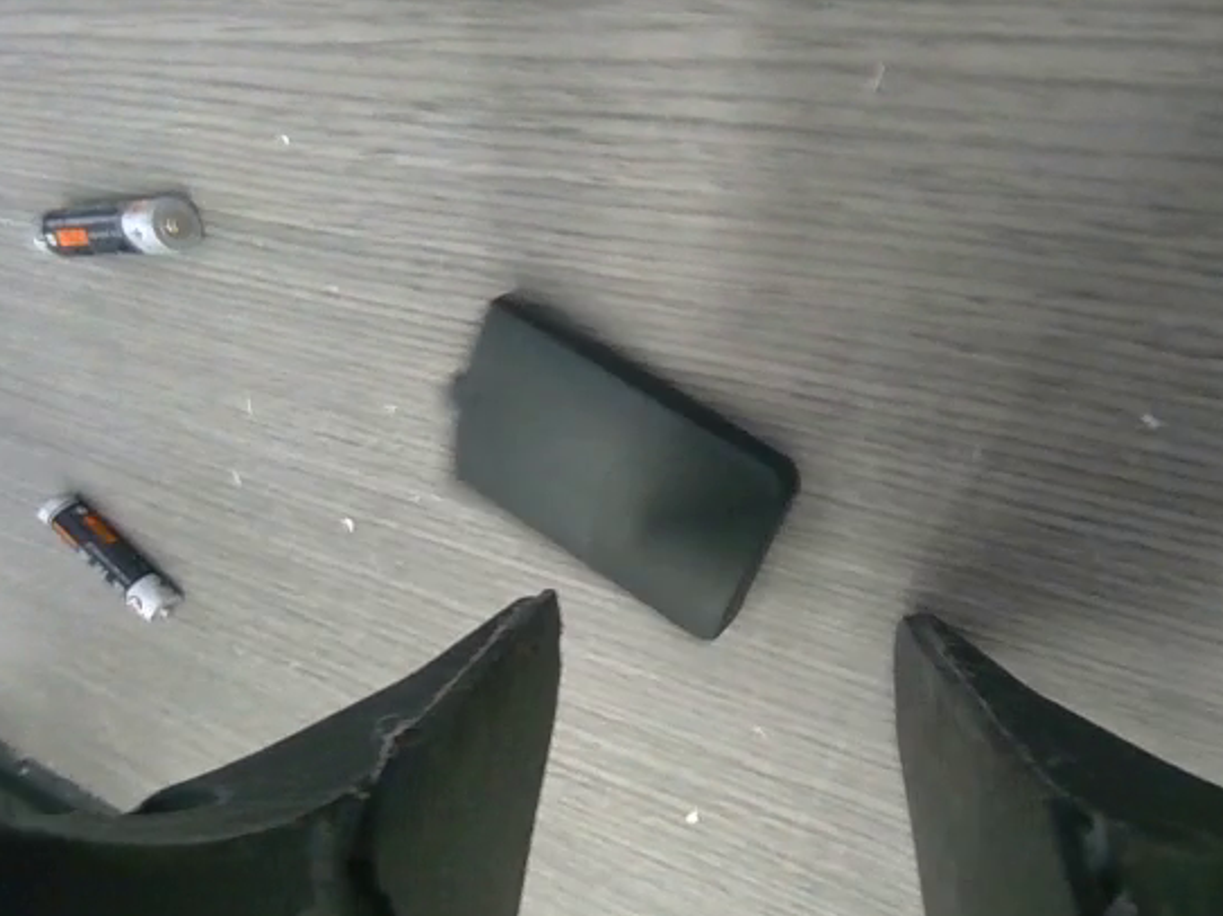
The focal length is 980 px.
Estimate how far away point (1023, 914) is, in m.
0.081
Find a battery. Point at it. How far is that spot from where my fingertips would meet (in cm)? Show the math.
Where the fingertips would meet: pixel (723, 630), depth ≈ 14.9 cm
Battery: pixel (82, 529), depth ≈ 25.3 cm
Forward = object depth − fingertip depth = 25.3 − 14.9 = 10.4 cm
Right of the fingertips ≈ -17.0 cm
Down from the fingertips ≈ -1.4 cm
Total distance = √(forward² + right² + down²) = √(10.4² + (-17.0)² + (-1.4)²) = 20.0 cm
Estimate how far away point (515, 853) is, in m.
0.122
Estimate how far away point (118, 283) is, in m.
0.207
